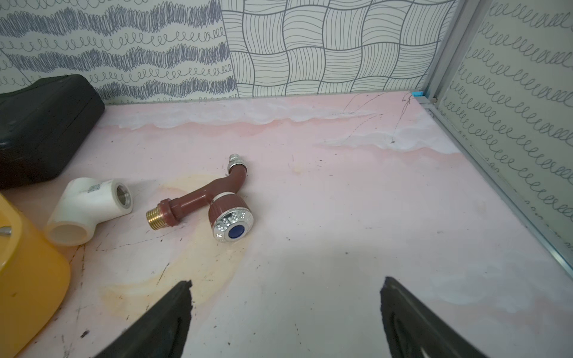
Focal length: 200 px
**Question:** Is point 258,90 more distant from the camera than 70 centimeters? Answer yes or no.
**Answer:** No

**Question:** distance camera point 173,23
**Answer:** Approx. 33.6 centimeters

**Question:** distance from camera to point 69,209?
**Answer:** Approx. 18.9 centimeters

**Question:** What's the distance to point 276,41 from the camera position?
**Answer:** Approx. 35.7 centimeters

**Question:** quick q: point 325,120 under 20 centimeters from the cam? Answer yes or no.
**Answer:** No

